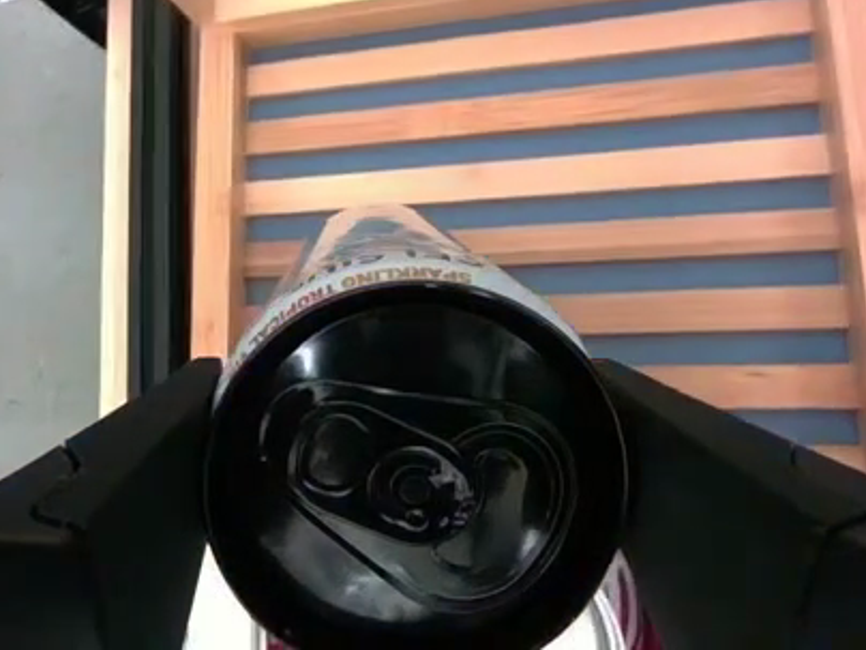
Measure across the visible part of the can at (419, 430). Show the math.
True size ≈ 5.1 cm
Endpoints: (213, 430), (620, 430)
Size in pixels = 620 - 213 = 407 px
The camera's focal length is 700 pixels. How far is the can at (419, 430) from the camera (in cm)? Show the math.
Distance from the camera = focal length · true size / size in pixels = 700 · 5.1 / 407 = 8.8 cm
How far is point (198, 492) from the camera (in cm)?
8.8
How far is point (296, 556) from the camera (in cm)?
8.9
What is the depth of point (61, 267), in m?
1.28
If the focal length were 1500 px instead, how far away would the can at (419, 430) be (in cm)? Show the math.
Distance from the camera = focal length · true size / size in pixels = 1500 · 5.1 / 407 = 18.8 cm
